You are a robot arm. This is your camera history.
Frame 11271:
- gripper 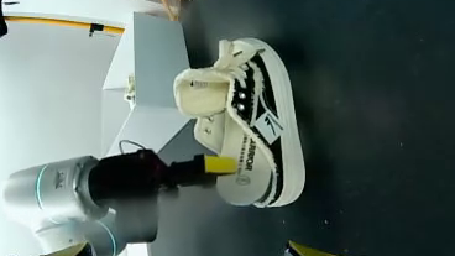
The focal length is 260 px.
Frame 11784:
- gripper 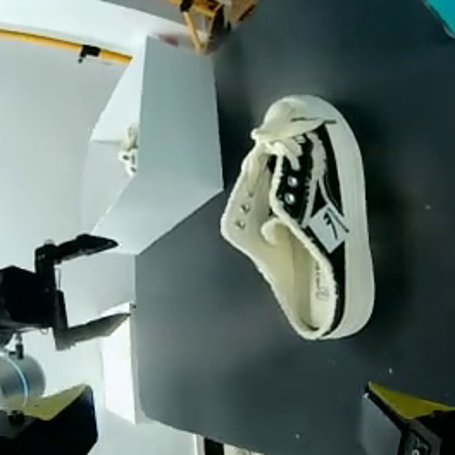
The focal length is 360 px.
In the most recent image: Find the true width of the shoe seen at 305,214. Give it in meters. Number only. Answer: 0.137
